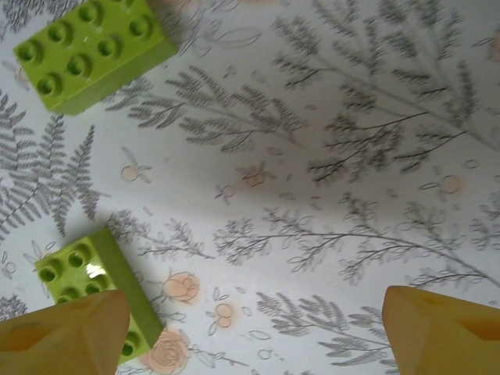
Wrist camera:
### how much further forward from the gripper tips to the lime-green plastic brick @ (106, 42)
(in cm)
7.7 cm ahead.

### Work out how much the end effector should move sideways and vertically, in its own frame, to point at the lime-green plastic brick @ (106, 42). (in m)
Shift 0.064 m left and 0.073 m up.

